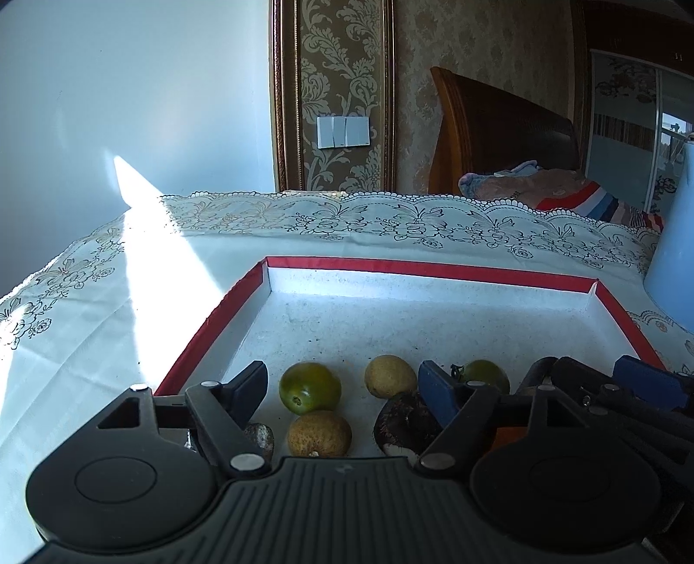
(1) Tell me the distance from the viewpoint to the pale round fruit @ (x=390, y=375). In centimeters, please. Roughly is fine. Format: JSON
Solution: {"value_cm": 18}
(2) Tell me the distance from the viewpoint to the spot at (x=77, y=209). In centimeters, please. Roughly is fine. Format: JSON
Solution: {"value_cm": 57}
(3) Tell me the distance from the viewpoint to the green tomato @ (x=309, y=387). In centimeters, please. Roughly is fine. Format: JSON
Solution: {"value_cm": 16}
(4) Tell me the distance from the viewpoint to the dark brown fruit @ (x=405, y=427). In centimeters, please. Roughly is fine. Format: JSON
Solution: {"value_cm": 14}
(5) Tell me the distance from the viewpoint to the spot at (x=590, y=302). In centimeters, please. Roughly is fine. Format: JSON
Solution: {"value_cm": 24}
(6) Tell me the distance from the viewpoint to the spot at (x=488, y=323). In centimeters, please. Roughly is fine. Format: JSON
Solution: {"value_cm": 24}
